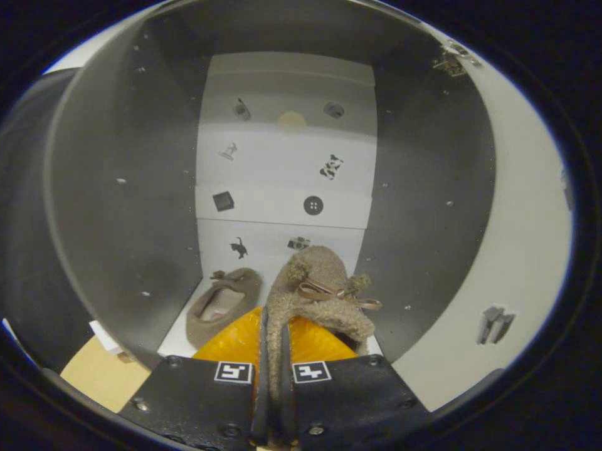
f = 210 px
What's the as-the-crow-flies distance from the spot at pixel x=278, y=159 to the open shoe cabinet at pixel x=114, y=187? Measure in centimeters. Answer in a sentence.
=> From the spot at pixel x=278, y=159 to the open shoe cabinet at pixel x=114, y=187 it is 27.6 centimeters.
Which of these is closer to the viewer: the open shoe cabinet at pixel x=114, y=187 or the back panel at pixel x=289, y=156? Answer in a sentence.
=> Checking the open shoe cabinet at pixel x=114, y=187 against the back panel at pixel x=289, y=156, the one with less depth is the open shoe cabinet.
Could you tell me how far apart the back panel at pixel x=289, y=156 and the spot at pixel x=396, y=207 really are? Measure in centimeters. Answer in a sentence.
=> The straight-line distance between the back panel at pixel x=289, y=156 and the spot at pixel x=396, y=207 is 20.9 centimeters.
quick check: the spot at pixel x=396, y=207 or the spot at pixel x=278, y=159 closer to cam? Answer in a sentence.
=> Of the spot at pixel x=396, y=207 and the spot at pixel x=278, y=159, the shallower in depth is the spot at pixel x=396, y=207.
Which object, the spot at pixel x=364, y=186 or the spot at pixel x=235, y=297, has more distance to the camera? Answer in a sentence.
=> Between the spot at pixel x=364, y=186 and the spot at pixel x=235, y=297, the greater distance from the camera belongs to the spot at pixel x=364, y=186.
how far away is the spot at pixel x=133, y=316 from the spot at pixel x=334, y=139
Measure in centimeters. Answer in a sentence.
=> In the real scene, the spot at pixel x=334, y=139 and the spot at pixel x=133, y=316 are separated by 44.9 centimeters, point to point.
